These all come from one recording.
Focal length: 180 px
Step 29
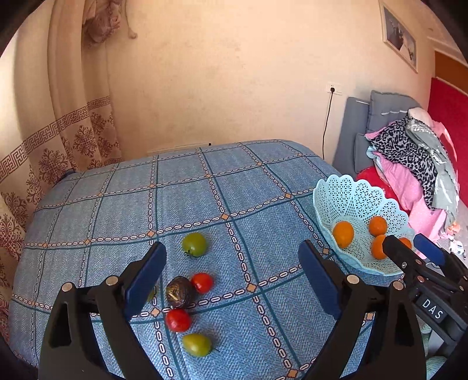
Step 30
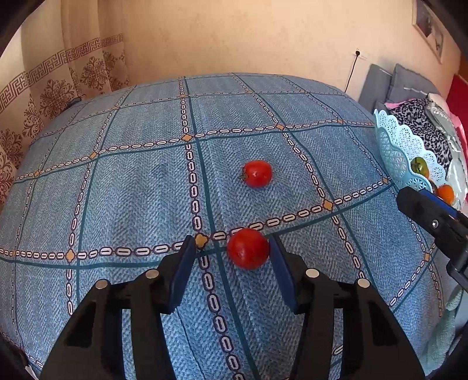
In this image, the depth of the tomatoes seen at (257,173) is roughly 157 mm.
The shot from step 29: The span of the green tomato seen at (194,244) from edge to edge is 39 mm.
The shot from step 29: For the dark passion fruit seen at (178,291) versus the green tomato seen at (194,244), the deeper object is the green tomato.
